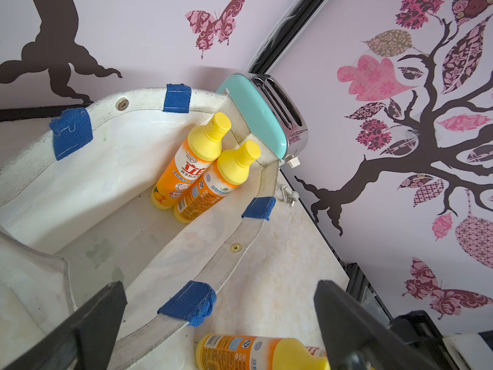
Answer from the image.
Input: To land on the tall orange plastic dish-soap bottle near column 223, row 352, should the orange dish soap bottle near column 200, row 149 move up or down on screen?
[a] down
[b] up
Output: a
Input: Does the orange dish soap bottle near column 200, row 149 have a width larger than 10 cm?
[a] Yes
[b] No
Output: b
